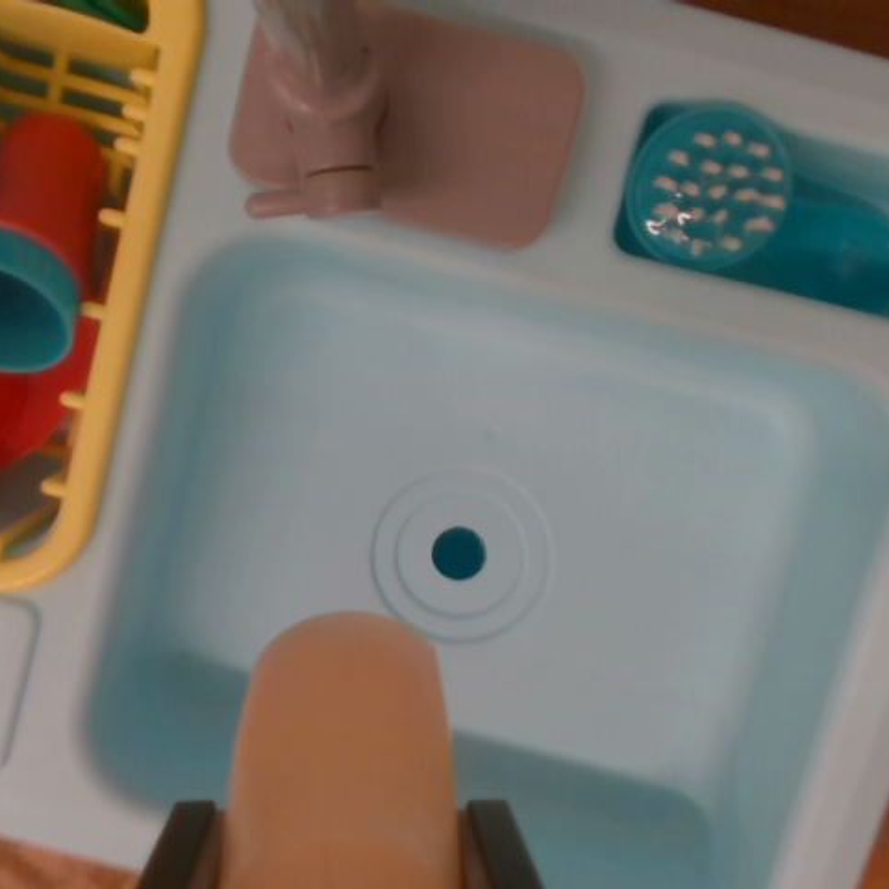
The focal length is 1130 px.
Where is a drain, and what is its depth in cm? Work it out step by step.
Location: (460, 550)
Endpoints: (374, 572), (549, 537)
Span in the image = √((549 − 374)² + (572 − 537)²) = 178 px
Real span ≈ 5.9 cm
Depth = focal length × real span / span in the image = 1130 × 5.9 / 178 = 37.5 cm
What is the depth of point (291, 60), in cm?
22.9
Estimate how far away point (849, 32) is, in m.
0.39
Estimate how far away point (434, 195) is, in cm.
28.8
